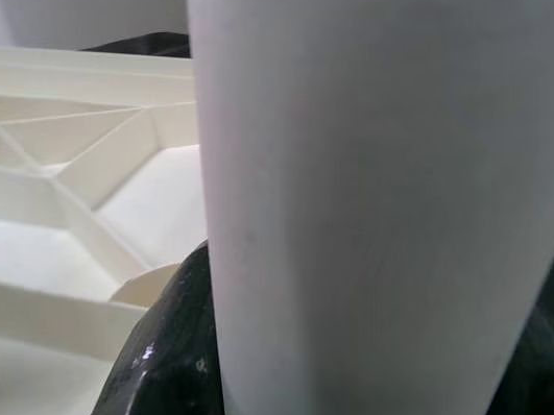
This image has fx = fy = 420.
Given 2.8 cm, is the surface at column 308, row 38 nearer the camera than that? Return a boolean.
false

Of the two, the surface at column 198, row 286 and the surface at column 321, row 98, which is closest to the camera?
the surface at column 321, row 98

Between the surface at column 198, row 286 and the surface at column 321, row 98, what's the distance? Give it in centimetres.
3.6 cm

